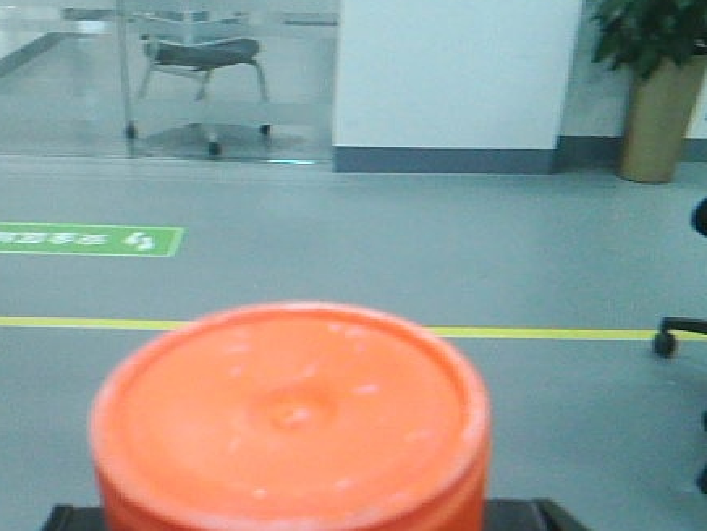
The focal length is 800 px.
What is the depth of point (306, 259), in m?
2.724
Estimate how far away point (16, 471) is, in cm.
173.2
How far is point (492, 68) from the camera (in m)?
3.374
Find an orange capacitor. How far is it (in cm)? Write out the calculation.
Pixel: (290, 452)
Endpoints: (109, 527), (479, 527)
Span in pixels = 479 − 109 = 370 px
Physical span ≈ 3.9 cm
Distance from the camera = focal length × physical span ÷ span in pixels = 800 × 3.9 ÷ 370 = 8.4 cm
